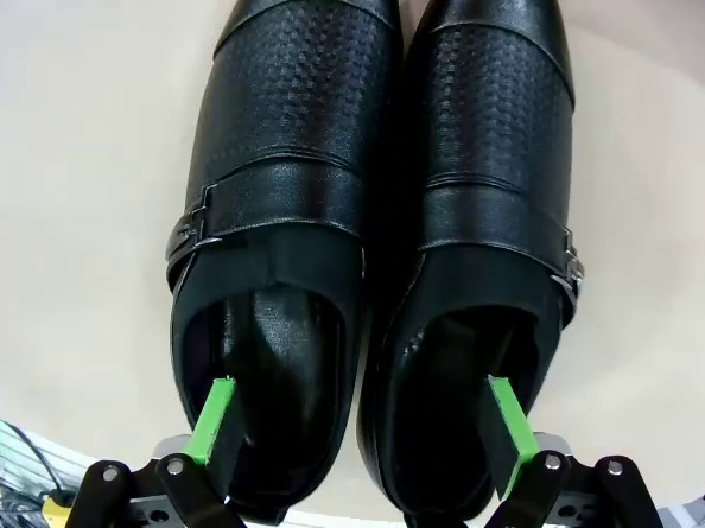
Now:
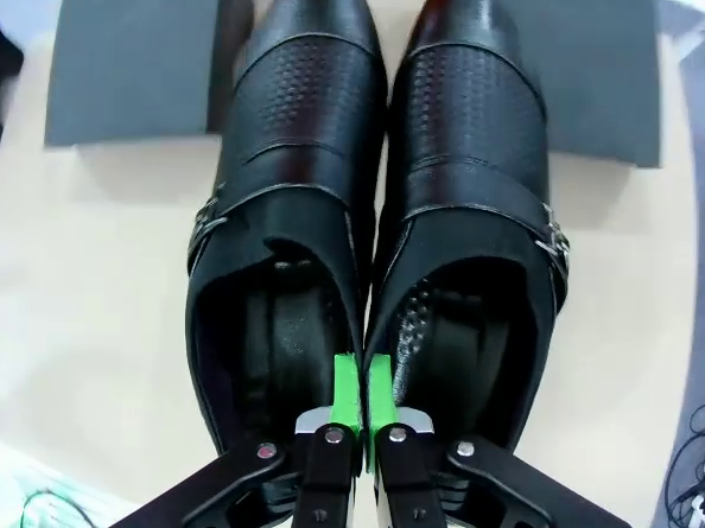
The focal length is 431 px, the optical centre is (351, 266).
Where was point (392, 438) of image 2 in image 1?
on the gripper
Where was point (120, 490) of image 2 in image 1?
[56, 434]
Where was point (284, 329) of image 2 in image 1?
moved
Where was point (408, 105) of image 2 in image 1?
moved
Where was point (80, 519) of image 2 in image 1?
[17, 438]
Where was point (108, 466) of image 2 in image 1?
[34, 400]
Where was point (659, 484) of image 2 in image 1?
out of view
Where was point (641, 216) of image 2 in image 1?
out of view
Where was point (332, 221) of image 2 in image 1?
moved
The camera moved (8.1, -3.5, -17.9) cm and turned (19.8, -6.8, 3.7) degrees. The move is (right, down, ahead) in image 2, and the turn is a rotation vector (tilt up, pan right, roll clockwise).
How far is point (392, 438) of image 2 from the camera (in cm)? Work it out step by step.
In image 1: it moves with the camera, so can't triangulate
Depth by eye: about 10.2 cm
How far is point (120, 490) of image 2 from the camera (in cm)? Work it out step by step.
In image 1: (56, 434)
Lens distortion: too large to triangulate
Depth by eye: about 39.4 cm
